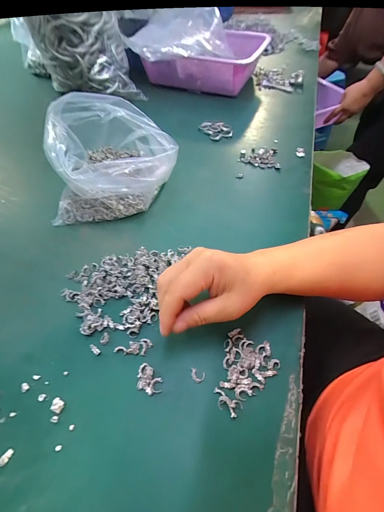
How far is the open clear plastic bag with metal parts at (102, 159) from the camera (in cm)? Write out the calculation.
Endpoints: (43, 148), (178, 148)
Real span ≈ 19.2 cm
Apparent span = 178 − 43 = 135 px
Focal length ≈ 250 px
Distance = focal length × real span / apparent span = 250 × 19.2 / 135 = 35.6 cm
